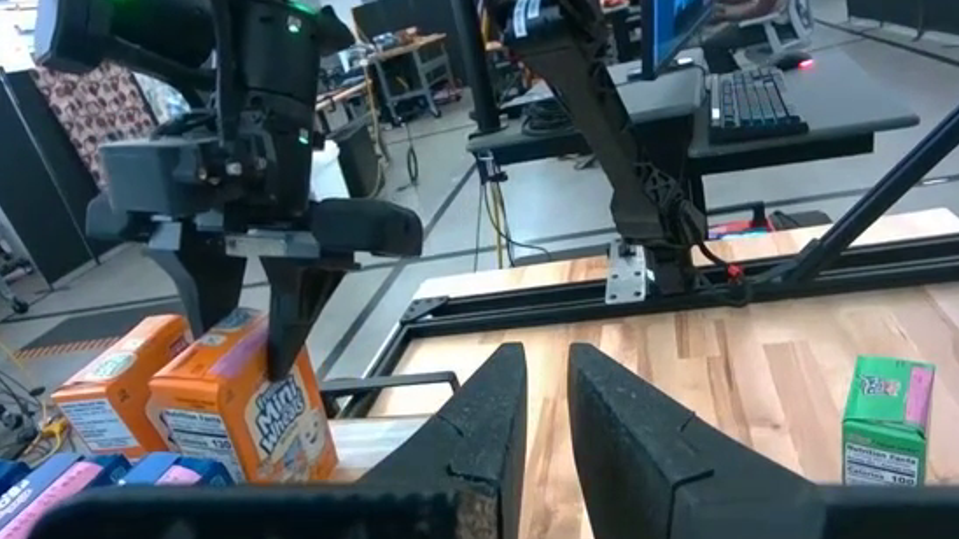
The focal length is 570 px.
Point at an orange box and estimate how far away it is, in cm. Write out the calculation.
Pixel: (247, 420)
Edges: (166, 424), (316, 384)
Size in the image = sqrt((316 - 166)**2 + (424 - 384)**2) = 155 px
Real size ~ 8.6 cm
Depth = focal length * real size / size in the image = 570 * 8.6 / 155 = 31.6 cm
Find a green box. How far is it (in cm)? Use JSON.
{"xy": [893, 382], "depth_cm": 35.1}
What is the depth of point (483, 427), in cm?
7.1
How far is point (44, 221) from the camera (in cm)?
447.4
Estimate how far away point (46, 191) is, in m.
4.501
